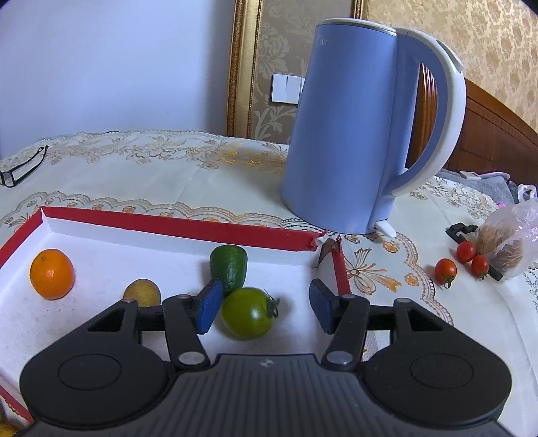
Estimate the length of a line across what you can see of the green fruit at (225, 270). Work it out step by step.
True size ≈ 2.7 cm
Opposite edges: (210, 270), (246, 270)
Size in pixels = 246 − 210 = 36 px
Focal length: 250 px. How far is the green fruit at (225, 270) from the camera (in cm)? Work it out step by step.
Distance = focal length × true size ÷ size in pixels = 250 × 2.7 ÷ 36 = 18.8 cm
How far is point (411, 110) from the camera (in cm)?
20.2
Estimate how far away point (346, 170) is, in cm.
24.2
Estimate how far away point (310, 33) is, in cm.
59.7
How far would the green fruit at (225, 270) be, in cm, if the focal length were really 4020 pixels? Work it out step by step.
Distance = focal length × true size ÷ size in pixels = 4020 × 2.7 ÷ 36 = 301.5 cm
